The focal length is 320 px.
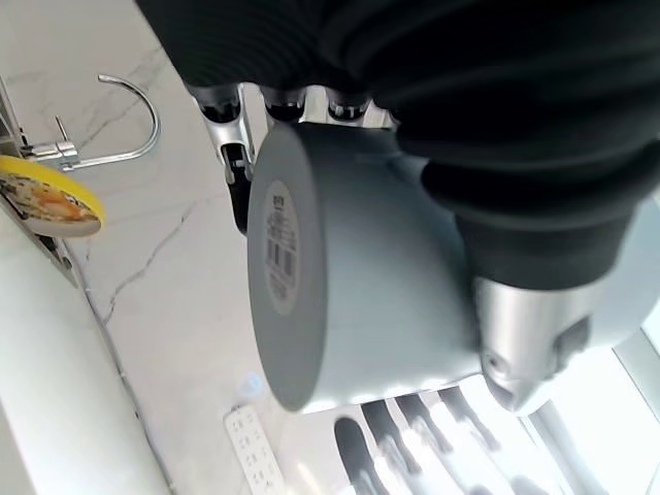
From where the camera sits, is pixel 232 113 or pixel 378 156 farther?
pixel 232 113

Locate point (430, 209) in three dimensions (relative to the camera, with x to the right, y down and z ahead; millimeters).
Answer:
(23, -14, 79)

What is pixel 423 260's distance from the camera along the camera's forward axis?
0.08 m

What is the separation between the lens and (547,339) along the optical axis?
7.0cm

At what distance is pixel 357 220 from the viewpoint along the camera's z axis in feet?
0.24

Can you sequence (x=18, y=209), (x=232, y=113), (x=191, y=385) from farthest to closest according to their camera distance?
(x=191, y=385)
(x=18, y=209)
(x=232, y=113)

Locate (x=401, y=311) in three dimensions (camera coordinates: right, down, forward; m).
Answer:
(0.015, 0.011, 0.076)

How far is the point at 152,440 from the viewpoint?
63.0cm

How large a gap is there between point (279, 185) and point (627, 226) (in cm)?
7.9

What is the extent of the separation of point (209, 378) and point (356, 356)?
0.73 m

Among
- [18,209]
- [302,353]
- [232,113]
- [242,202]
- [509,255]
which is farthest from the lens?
[18,209]

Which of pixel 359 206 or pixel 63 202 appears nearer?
pixel 359 206

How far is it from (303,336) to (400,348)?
0.98 inches

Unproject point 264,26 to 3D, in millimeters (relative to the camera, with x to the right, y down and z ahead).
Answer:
(-14, -47, 63)

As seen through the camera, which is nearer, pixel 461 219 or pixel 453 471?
pixel 461 219

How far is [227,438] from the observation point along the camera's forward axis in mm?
684

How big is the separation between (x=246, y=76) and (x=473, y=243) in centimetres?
6.8

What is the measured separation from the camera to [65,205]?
467mm

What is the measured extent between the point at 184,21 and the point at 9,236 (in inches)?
17.57

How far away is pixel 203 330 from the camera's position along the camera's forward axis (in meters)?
0.74

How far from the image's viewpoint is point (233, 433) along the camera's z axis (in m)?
0.67

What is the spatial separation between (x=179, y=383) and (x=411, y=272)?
0.74 meters

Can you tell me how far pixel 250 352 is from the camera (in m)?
0.77
